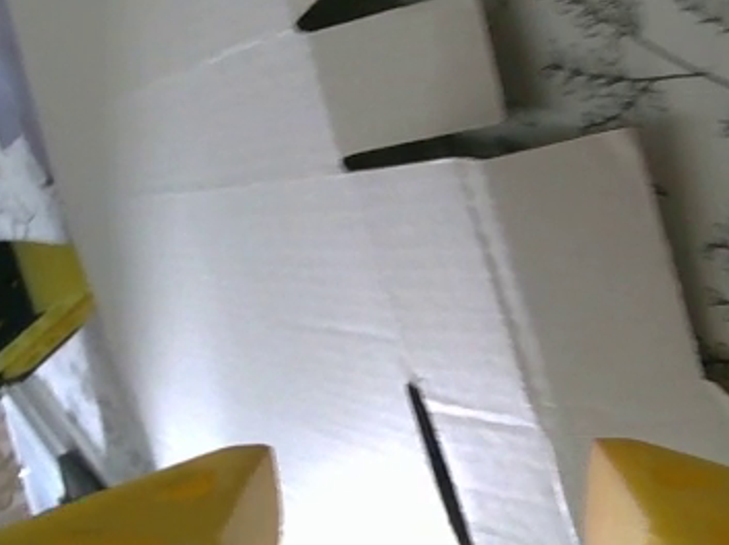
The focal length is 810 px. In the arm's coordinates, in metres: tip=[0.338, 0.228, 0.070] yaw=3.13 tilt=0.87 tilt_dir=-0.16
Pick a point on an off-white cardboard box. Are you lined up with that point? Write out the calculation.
Off-white cardboard box: pixel (529, 327)
Going straight down, the gripper lands at: (681, 329)
Error right in the picture ≈ -0.016 m
Error up in the picture ≈ 0.000 m
Picture right, in the arm's axes = (cos(yaw), sin(yaw)) = (cos(3.13), sin(3.13)) = (-1.000, 0.012)
Picture up, in the arm's axes = (-sin(yaw), cos(yaw)) = (-0.012, -1.000)
Move = error right × picture right + error up × picture up = -0.016 × (-1.000, 0.012) + 0.000 × (-0.012, -1.000) = (0.016, 0.000) m
New position = tip + move = (0.338, 0.228) + (0.016, 0.000) = (0.354, 0.228) m
Length of the move = √(0.016² + 0.000²) = 0.016 m
Lined up (within 0.02 m)? 0.016 < 0.02, so yes
